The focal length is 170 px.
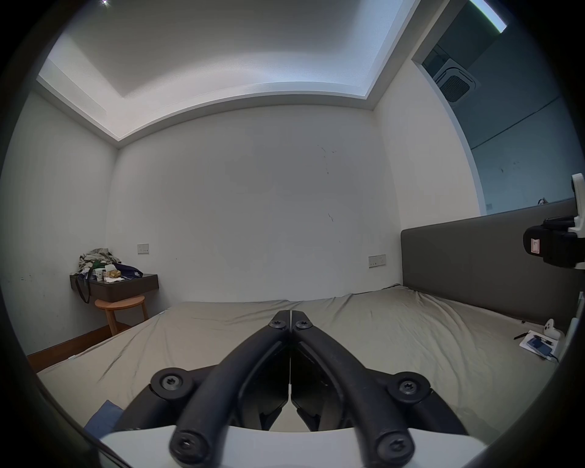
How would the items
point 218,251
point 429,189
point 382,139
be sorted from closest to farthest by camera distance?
point 429,189 → point 218,251 → point 382,139

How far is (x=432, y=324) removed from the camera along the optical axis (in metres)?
0.590

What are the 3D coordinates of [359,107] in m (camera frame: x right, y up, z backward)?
(0.719, 1.393, -1.462)

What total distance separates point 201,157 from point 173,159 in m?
0.331

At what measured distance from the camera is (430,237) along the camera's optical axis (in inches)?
38.42

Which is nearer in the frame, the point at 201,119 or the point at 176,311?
the point at 176,311

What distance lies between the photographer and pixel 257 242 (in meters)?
1.340

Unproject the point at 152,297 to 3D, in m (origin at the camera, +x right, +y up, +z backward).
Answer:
(-1.372, -0.606, -1.256)

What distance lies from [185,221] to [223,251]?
45.9 centimetres

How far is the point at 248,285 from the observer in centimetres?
131.1

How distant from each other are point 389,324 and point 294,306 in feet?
2.206

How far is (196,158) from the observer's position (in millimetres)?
1369

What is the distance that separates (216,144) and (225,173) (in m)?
0.354

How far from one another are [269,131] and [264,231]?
936 millimetres

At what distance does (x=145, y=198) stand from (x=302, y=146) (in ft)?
5.369

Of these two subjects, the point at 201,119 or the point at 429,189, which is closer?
the point at 429,189

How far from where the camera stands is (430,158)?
0.908m

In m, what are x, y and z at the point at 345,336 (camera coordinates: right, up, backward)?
(0.247, -0.473, -0.694)

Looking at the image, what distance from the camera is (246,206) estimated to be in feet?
4.452

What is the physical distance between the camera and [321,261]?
1348mm

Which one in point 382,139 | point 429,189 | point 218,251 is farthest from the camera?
point 382,139

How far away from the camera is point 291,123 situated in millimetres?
1431

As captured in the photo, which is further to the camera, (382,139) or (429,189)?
(382,139)
